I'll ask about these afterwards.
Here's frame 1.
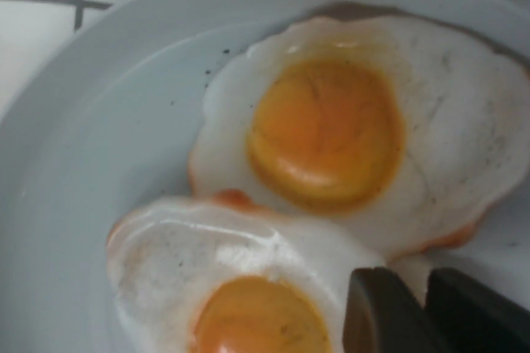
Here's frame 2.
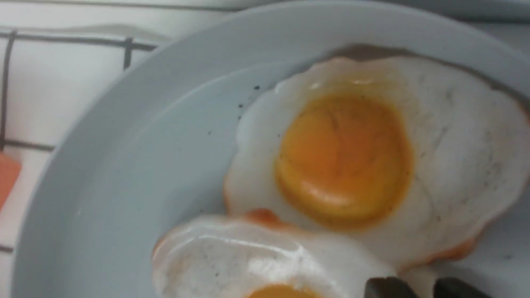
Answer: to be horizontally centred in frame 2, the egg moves left.
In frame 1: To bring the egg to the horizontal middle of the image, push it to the left.
